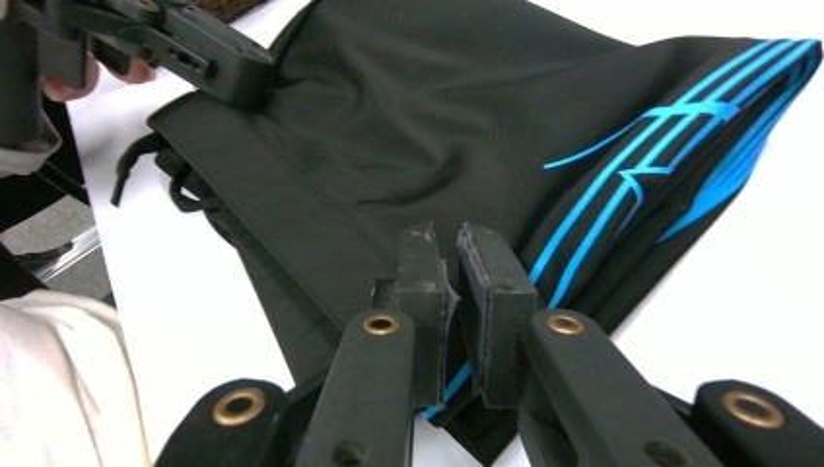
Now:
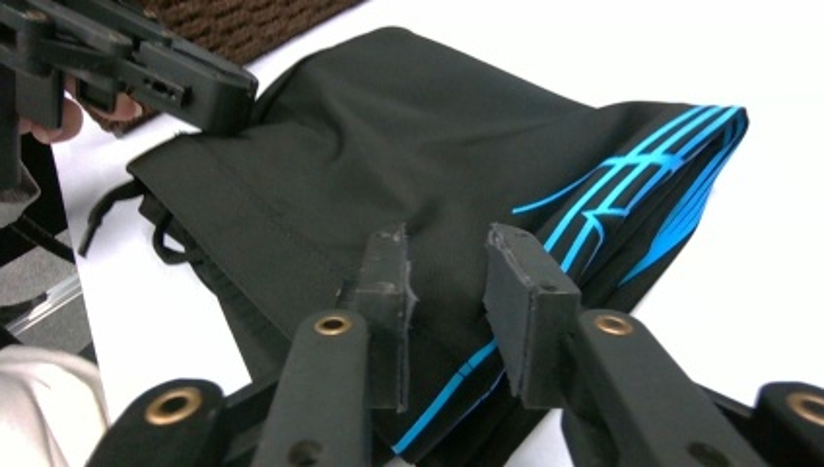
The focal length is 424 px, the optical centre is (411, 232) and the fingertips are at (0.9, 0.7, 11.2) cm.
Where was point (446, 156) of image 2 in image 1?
[471, 107]
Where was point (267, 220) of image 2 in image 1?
[291, 179]
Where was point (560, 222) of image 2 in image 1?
[594, 181]
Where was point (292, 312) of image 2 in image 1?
[319, 275]
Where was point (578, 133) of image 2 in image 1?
[618, 77]
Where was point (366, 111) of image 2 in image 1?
[384, 59]
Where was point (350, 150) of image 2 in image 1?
[370, 103]
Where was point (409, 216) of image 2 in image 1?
[435, 170]
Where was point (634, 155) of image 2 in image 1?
[682, 104]
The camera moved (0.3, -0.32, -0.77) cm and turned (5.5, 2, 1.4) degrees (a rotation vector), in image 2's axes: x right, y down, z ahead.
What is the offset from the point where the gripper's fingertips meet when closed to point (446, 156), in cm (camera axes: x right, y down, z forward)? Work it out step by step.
Match in image 1: (471, 107)
Lens distortion: small, but the parallax is too slight for a reliable depth
Depth ≈ 17.7 cm
Right of the camera = (x - centre x) · depth / focal length = (446 - 411) · 17.7 / 424 = 1.5 cm
Down from the camera = (y - centre y) · depth / focal length = (156 - 232) · 17.7 / 424 = -3.2 cm
Offset = (right, down, depth) - fingertips = (1.5, -3.2, 17.7) - (0.9, 0.7, 11.2) = (0.6, -3.9, 6.5) cm
Between the fingers? no
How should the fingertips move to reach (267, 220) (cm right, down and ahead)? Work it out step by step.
Match in image 1: (291, 179)
Lens distortion: small
With the camera's turn undone = (291, 179) rotated by (-5.5, -2, -1.4) degrees = (275, 223)
Parallax in x = 275 - 267 = 8 px, too small to triangulate
Depth ≈ 16.7 cm
Right of the camera = (x - centre x) · depth / focal length = (267 - 411) · 16.7 / 424 = -5.7 cm
Down from the camera = (y - centre y) · depth / focal length = (220 - 232) · 16.7 / 424 = -0.5 cm
Offset = (right, down, depth) - fingertips = (-5.7, -0.5, 16.7) - (0.9, 0.7, 11.2) = (-6.6, -1.2, 5.5) cm
Between the fingers? no
